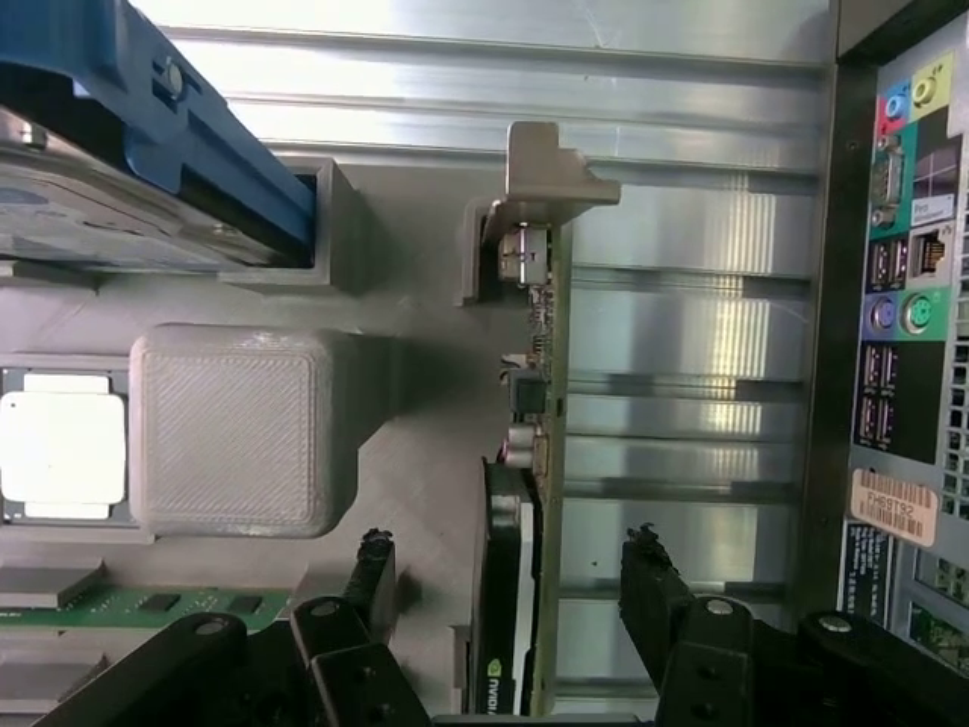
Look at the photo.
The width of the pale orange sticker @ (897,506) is 1.8 cm.
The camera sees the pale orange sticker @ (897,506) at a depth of 19.0 cm.
